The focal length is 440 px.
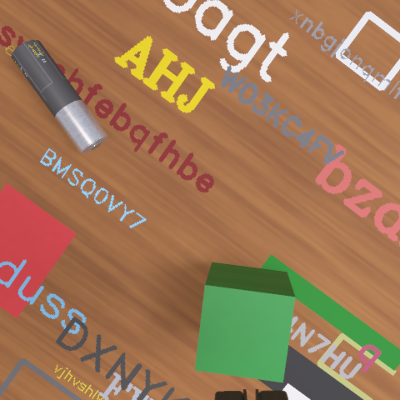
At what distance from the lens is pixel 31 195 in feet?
0.893

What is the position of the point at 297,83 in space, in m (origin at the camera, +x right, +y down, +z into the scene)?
(0.055, -0.067, 0.248)

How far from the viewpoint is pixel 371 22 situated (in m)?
0.240

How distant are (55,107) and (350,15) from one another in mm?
171

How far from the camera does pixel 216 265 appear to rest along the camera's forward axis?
25.9 cm

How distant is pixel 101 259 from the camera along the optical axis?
27.2cm

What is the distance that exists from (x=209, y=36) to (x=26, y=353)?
0.224 m

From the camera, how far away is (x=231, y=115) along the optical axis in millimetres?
254

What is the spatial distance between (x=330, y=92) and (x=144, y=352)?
193 millimetres

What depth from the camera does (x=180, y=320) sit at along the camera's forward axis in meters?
0.271

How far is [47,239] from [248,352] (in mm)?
139

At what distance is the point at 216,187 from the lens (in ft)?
0.853

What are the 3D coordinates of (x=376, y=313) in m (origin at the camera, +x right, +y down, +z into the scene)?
(0.106, 0.068, 0.258)

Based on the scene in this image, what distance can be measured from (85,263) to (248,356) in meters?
0.115

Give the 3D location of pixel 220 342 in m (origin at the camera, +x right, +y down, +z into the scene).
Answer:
(0.010, 0.072, 0.223)

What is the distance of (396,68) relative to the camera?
0.793 feet

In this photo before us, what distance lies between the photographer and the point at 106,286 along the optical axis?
27.4cm

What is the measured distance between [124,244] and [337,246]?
0.127 meters
